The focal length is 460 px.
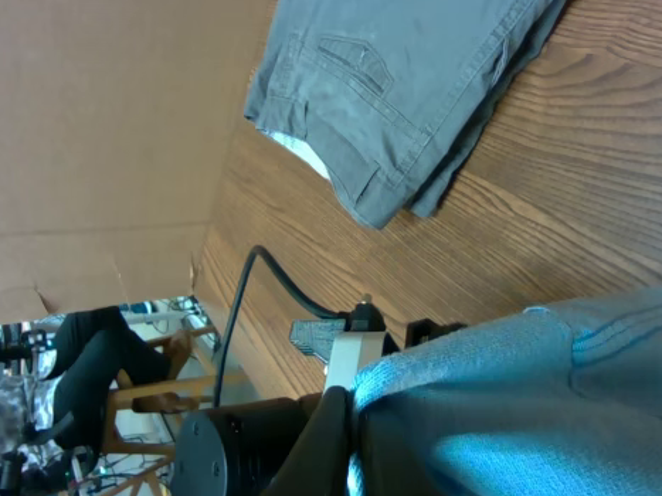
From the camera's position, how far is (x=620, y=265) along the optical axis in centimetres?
32.2

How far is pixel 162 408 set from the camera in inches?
83.41

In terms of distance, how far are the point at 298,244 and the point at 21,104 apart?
380mm

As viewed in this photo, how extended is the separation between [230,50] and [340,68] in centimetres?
27.0

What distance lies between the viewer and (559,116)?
0.36 metres

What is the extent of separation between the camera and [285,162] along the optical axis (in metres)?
0.65

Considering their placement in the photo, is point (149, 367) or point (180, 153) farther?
point (149, 367)

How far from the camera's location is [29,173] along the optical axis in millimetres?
627

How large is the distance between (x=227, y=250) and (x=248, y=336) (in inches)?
5.97

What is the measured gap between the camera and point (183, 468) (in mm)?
246

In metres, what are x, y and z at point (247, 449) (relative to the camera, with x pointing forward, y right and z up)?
(0.228, -0.041, -0.099)

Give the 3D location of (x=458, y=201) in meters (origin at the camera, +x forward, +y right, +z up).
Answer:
(0.430, 0.121, 0.044)

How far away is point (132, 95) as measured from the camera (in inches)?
25.07

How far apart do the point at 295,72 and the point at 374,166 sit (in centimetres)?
18.5

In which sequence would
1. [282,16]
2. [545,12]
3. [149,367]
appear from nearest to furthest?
[545,12] → [282,16] → [149,367]

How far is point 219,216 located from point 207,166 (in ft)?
0.29

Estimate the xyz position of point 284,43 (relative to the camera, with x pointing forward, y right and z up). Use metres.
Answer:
(0.532, -0.054, 0.238)

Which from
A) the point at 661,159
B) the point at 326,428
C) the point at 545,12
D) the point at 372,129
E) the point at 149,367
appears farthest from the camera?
the point at 149,367

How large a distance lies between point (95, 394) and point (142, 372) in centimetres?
27.6

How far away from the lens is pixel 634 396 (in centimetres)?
21.2

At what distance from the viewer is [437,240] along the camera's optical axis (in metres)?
0.45

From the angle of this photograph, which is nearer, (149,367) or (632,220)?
(632,220)

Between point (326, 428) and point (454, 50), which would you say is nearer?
point (326, 428)
